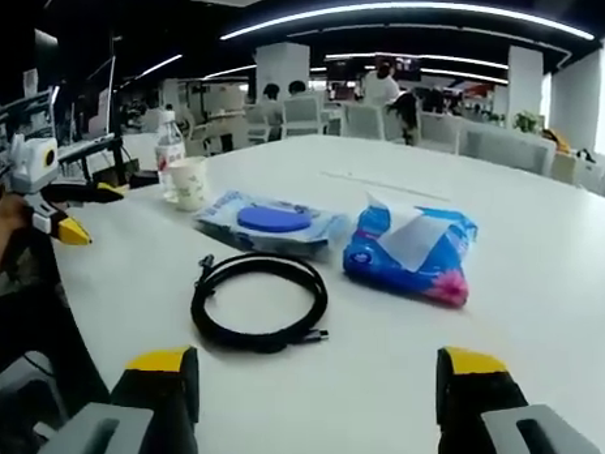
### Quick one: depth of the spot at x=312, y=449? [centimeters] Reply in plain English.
Maybe 12.7 cm.

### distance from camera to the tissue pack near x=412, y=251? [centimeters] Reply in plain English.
Its depth is about 25.1 cm.

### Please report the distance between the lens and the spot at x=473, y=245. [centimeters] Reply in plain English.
I'd say 33.3 cm.

